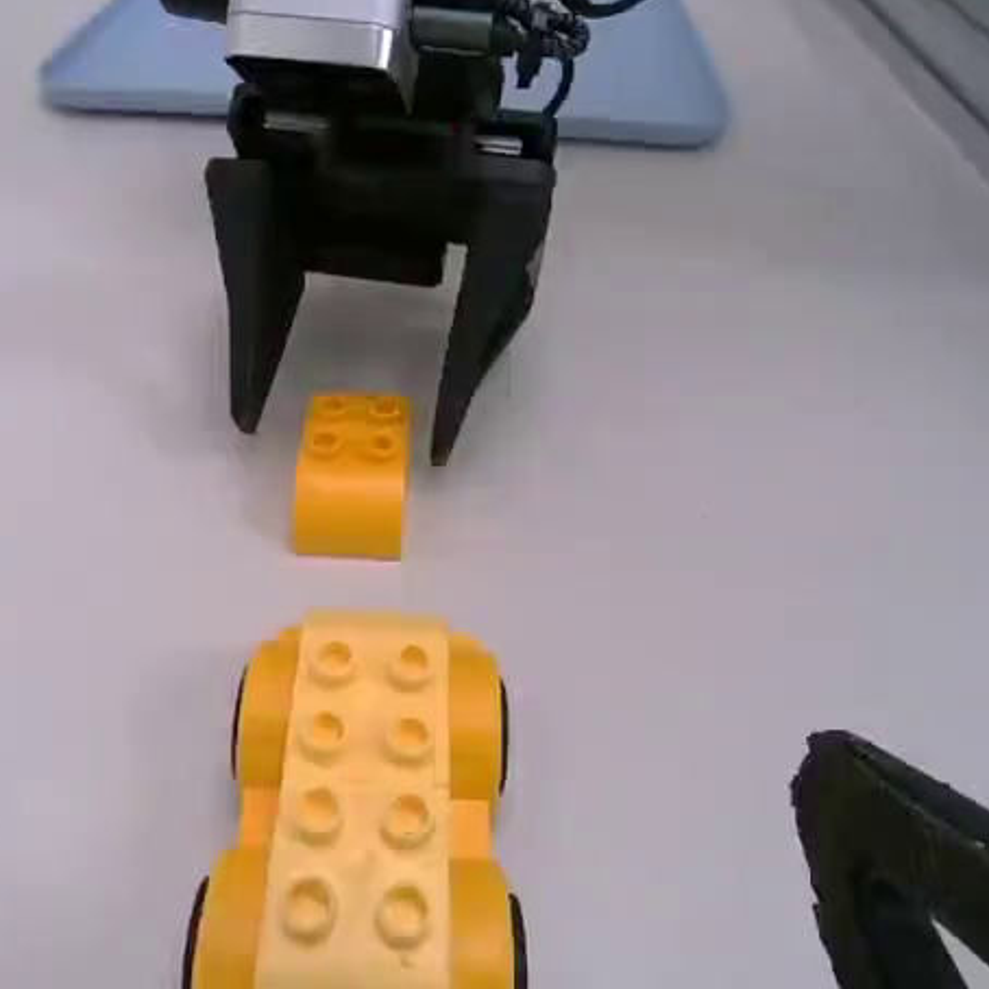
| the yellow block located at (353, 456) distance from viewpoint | 24.5 cm |
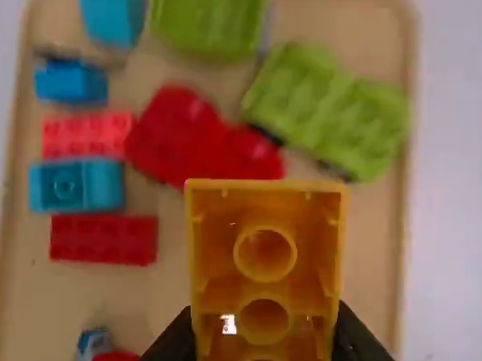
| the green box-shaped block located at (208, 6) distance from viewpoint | 21.5 cm |
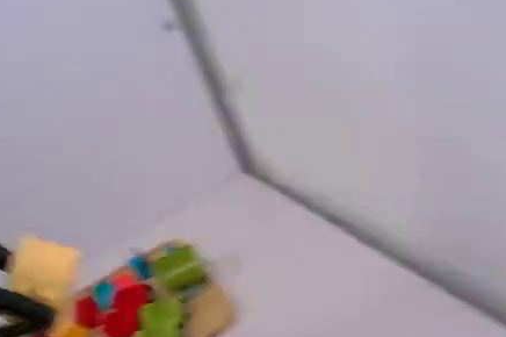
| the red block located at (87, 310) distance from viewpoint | 68.5 cm |
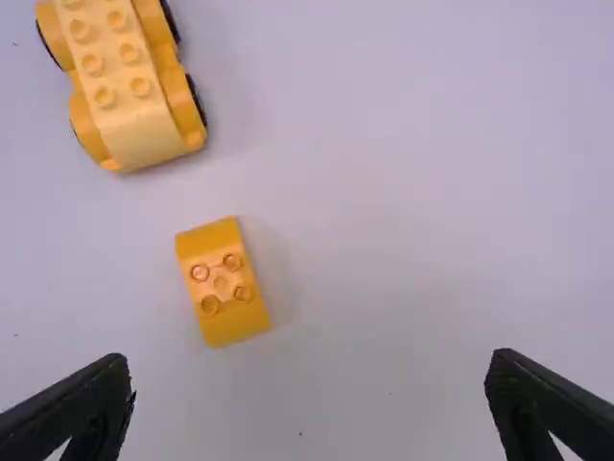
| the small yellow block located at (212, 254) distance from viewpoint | 18.0 cm |
